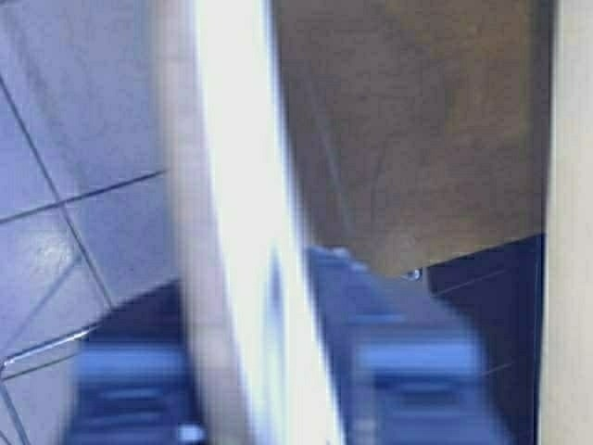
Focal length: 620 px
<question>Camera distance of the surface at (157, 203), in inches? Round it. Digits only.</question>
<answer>37</answer>
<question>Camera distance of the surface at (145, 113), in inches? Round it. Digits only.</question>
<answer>34</answer>
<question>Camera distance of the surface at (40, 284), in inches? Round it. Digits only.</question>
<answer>38</answer>
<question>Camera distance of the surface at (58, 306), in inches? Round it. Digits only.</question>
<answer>39</answer>
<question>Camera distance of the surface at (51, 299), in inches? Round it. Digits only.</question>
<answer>38</answer>
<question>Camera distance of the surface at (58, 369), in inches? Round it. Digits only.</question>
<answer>42</answer>
